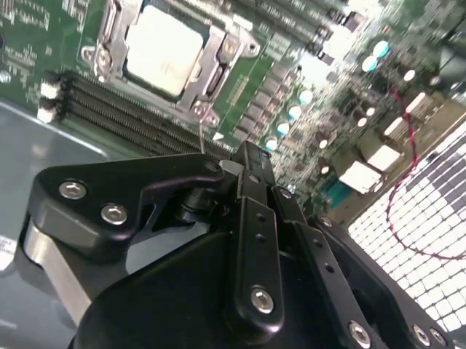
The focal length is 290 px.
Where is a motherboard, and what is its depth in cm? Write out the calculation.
Location: (301, 79)
Edge pixels: (19, 105), (443, 105)
Apparent span = 443 − 19 = 424 px
Real span ≈ 29.8 cm
Distance from the camera = focal length × real span / apparent span = 290 × 29.8 / 424 = 20.4 cm
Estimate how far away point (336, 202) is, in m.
0.229
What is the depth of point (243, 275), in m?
0.067
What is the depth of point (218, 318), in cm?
6.2
